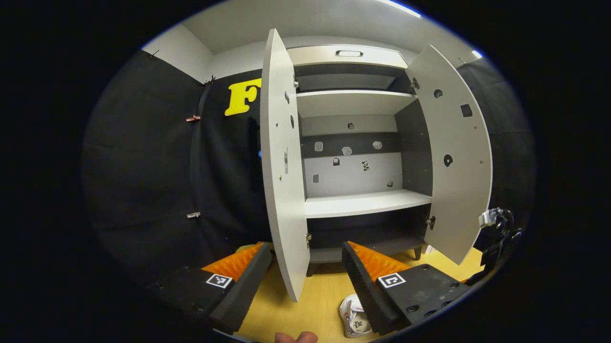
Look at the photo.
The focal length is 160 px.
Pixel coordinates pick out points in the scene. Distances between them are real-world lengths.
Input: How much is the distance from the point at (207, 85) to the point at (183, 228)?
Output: around 122.4 cm
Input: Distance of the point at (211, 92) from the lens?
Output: around 86.8 cm
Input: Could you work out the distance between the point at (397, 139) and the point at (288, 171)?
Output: around 66.3 cm
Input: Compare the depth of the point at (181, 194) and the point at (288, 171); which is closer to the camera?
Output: the point at (288, 171)
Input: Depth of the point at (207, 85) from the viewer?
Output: around 85.9 cm
